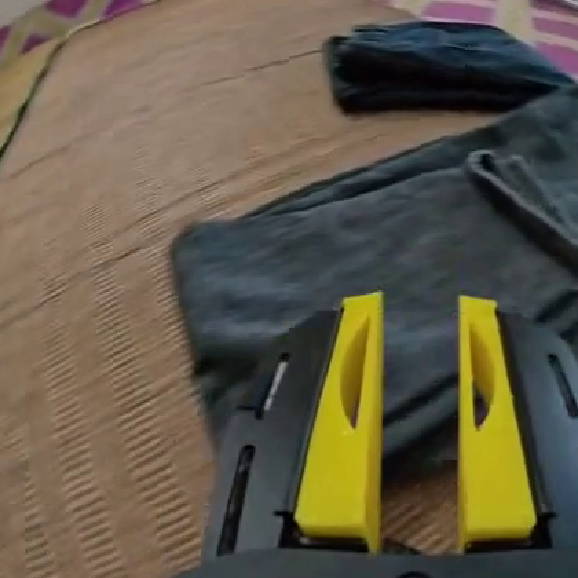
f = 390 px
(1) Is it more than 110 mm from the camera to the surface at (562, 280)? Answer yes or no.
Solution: yes
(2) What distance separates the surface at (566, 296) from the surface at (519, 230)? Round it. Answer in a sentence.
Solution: A string stretched from the surface at (566, 296) to the surface at (519, 230) would measure 7 cm.
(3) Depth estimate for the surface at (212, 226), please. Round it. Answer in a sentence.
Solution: The camera sees the surface at (212, 226) at a depth of 32 cm.
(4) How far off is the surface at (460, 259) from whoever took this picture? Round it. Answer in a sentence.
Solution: The surface at (460, 259) lies at roughly 26 cm from the camera.
